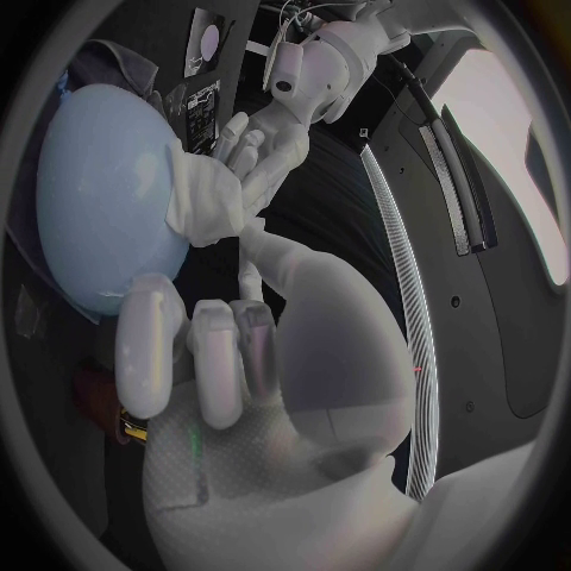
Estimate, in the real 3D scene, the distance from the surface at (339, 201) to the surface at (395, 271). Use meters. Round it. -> 0.9 meters.
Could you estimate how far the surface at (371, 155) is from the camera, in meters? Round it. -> 2.1 meters.
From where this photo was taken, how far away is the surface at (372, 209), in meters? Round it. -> 1.7 meters.
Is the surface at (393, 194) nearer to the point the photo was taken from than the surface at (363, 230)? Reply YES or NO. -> NO.
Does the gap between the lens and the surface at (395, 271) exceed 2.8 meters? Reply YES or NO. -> NO.
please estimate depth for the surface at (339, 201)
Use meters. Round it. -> 1.4 meters.
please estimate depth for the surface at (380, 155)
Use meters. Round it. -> 2.0 meters.
